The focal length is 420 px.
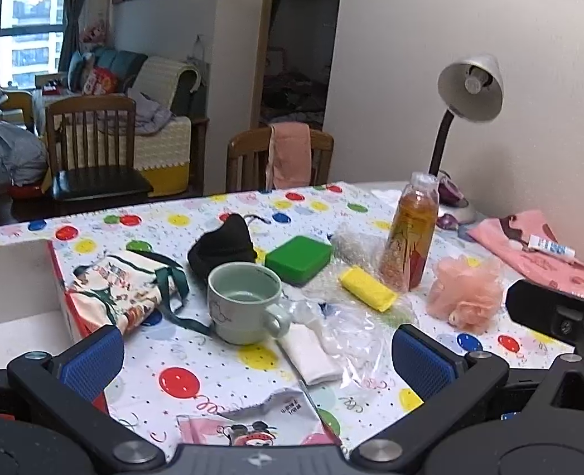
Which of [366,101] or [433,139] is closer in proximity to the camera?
[433,139]

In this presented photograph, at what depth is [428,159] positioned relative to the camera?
1227 millimetres

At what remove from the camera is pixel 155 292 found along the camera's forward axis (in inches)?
20.47

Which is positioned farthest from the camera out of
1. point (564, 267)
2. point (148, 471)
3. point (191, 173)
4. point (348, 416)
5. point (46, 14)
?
point (46, 14)

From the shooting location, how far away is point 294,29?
3926mm

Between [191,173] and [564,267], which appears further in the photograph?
[191,173]

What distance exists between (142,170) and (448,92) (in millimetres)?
1717

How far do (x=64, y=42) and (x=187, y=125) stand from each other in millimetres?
3109

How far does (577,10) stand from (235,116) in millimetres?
2015

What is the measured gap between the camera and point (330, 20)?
3477mm

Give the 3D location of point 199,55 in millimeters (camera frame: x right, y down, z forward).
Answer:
(-536, -1089, 2295)

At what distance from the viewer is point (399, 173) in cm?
132.6

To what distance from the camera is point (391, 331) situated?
0.560 meters

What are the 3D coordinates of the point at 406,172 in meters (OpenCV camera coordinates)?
(0.369, -0.207, 1.301)

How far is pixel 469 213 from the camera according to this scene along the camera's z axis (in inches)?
38.75

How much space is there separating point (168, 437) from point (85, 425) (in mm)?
354

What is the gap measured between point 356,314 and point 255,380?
17.8 cm

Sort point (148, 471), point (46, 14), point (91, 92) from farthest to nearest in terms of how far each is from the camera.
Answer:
point (46, 14) > point (91, 92) > point (148, 471)

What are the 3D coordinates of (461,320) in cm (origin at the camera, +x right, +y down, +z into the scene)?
(25.5, 12.4, 58.3)

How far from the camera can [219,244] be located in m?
0.651

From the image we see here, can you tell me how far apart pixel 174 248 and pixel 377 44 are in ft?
3.338

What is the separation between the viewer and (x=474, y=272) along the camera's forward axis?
576 millimetres

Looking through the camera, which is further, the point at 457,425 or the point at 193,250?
the point at 193,250
